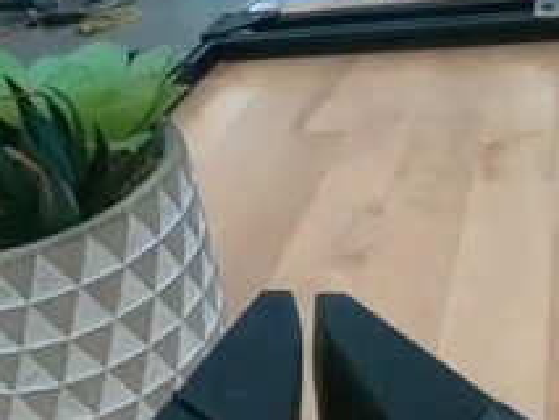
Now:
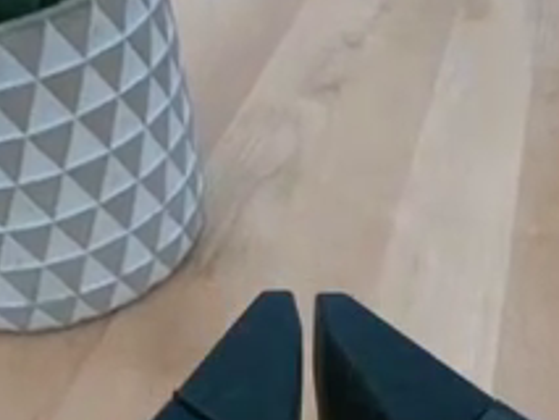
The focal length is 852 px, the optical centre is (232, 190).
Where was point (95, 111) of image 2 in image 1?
[134, 311]
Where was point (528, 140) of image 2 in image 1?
[554, 304]
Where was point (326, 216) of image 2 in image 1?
hidden
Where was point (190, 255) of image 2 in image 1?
out of view
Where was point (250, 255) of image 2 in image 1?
out of view
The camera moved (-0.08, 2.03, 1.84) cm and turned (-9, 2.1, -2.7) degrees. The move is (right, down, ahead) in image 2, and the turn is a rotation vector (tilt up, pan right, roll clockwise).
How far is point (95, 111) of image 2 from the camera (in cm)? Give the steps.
In image 1: (134, 311)
Lens distortion: small
With the camera's turn undone = (134, 311) rotated by (9, -2.1, 2.7) degrees = (101, 171)
Parallax in y = 171 - 111 = 60 px
Pixels from centre = 171 - 190 = -19 px
Depth = (focal length · move down - pixels from centre · move ahead) / parallax = (852 · 2.03 - (-19) · 1.84) / 60 = (1729.56 - (-34.96)) / 60 = 1764.52 / 60 = 29.4 cm
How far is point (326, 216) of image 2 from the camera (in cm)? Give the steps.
In image 1: hidden, so can't triangulate
Depth by eye ≈ 37.0 cm
